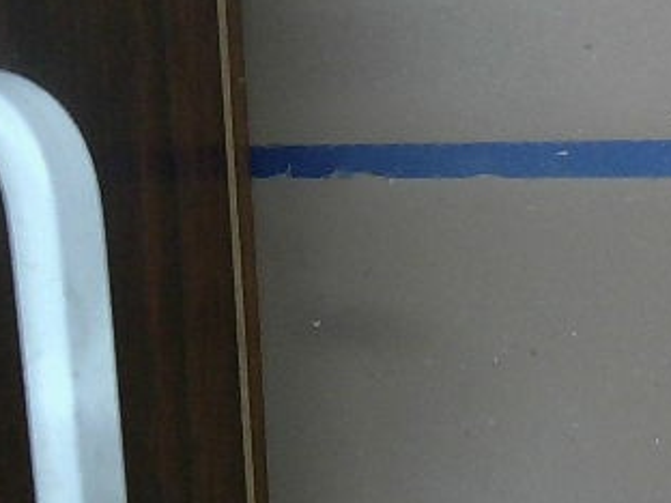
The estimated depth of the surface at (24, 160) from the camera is 13 cm.
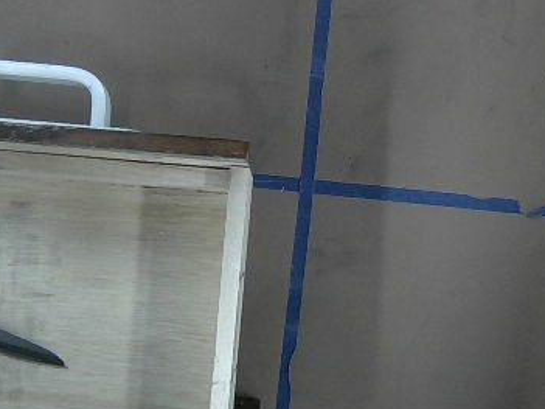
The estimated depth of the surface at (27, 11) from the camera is 52 cm.
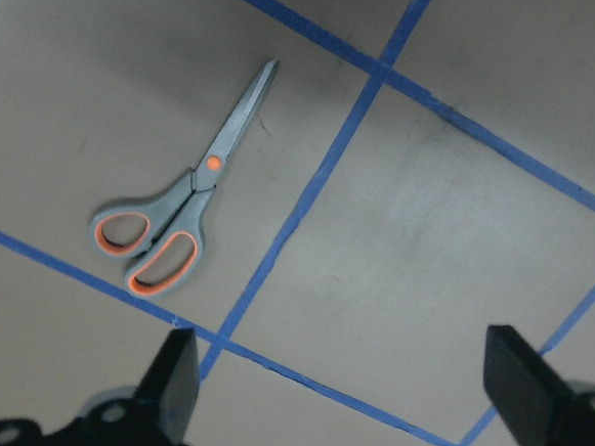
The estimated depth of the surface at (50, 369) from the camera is 35 cm.
